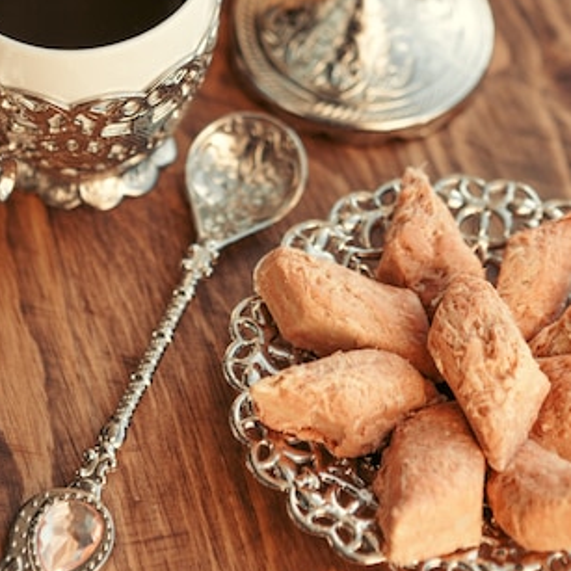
Between the white coffee cup @ [73, 90] and the pastry piece @ [486, 365], what's the distance in centimetres? -> 9.8cm
Estimate depth: the pastry piece @ [486, 365]. (in centimetres) -> 40.0cm
